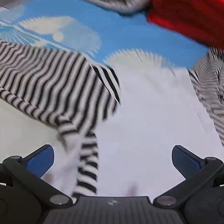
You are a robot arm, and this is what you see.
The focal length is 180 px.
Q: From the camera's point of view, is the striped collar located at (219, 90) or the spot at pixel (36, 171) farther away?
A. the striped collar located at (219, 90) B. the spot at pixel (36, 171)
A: A
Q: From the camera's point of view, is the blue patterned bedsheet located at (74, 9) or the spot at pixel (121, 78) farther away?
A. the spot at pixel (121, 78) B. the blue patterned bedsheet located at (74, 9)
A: B
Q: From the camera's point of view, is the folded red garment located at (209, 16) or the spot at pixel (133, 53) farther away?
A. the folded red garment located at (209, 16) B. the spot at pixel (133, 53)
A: A
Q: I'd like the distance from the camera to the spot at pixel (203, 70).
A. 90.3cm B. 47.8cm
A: B
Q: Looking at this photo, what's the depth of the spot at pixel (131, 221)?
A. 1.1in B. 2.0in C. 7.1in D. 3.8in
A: B
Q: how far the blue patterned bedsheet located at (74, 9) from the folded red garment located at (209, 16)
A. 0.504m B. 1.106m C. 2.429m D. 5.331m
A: A
